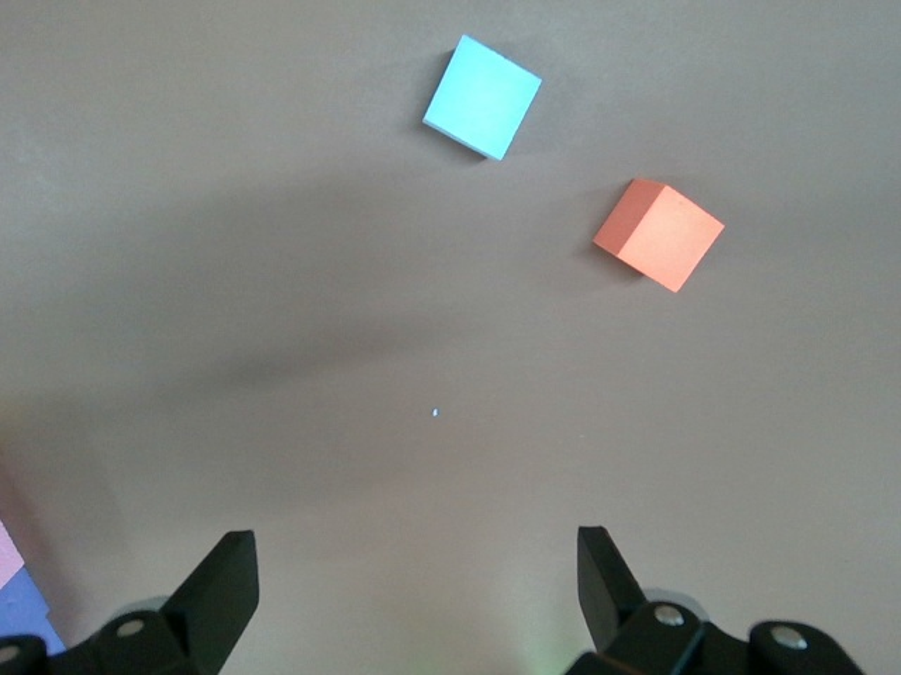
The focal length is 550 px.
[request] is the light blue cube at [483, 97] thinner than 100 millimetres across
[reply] yes
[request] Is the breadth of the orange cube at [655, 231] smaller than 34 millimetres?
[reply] no
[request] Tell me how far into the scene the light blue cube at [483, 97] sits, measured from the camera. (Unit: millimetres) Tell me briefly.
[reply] Roughly 363 millimetres.
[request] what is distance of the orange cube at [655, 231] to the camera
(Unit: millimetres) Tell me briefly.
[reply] 405 millimetres, roughly.
